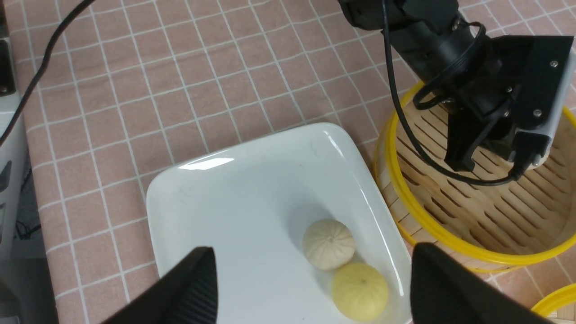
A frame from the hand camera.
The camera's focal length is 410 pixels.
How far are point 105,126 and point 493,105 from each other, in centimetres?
40.9cm.
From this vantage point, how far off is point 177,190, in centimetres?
44.2cm.
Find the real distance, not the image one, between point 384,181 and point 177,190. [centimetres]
22.4cm.
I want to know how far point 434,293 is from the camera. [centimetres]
10.0cm.
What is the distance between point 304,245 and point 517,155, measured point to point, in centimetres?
20.9cm.
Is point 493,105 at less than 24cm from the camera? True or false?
False.
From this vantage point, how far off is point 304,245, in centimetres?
41.5cm.
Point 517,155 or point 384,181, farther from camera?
Point 384,181.
